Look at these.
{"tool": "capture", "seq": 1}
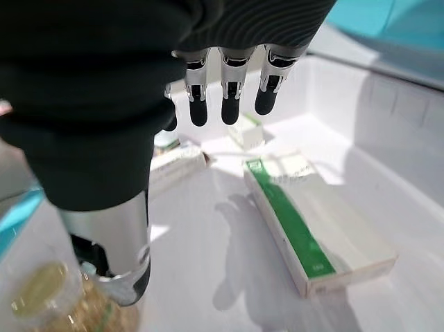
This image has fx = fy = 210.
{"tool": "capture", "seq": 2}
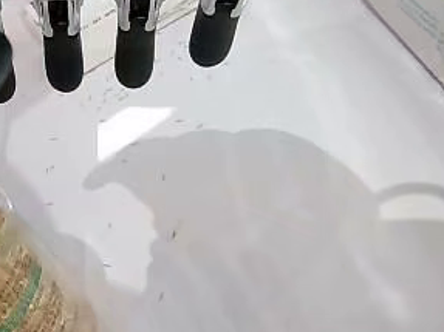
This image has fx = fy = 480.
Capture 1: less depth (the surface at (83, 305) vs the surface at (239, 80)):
the surface at (239, 80)
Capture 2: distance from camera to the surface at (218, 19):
15.3 cm
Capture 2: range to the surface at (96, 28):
26.5 cm
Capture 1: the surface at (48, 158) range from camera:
4.7 cm
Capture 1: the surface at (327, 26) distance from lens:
35.5 cm
